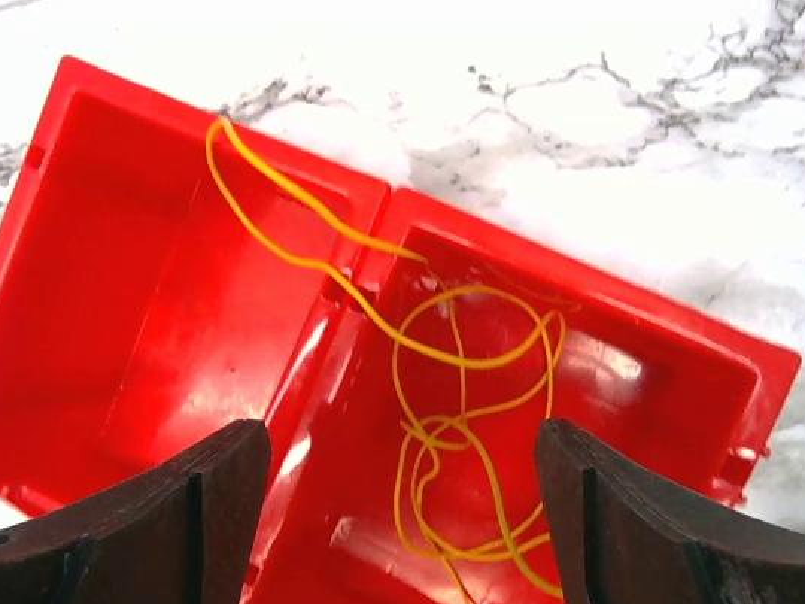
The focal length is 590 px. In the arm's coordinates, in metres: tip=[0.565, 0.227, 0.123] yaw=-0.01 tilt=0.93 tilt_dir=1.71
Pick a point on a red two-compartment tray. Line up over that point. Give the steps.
Red two-compartment tray: pixel (133, 325)
Where the gripper would land: (454, 416)
Offset right in the image: about -0.142 m
Offset up in the image: about 0.041 m
Image right, in the arm's axes = (cos(yaw), sin(yaw)) = (cos(-0.01), sin(-0.01)) = (1.000, -0.010)
Image up, in the arm's axes = (-sin(yaw), cos(yaw)) = (0.010, 1.000)
Move = offset right * image right + offset up * image up = -0.142 * (1.000, -0.010) + 0.041 * (0.010, 1.000) = (-0.142, 0.042) m
Target = tip + move = (0.565, 0.227) + (-0.142, 0.042) = (0.423, 0.269) m
Distance to move = sqrt((-0.142)^2 + 0.042^2) = 0.148 m
Lined up already (within 0.02 m)? 0.148 >= 0.02, so no
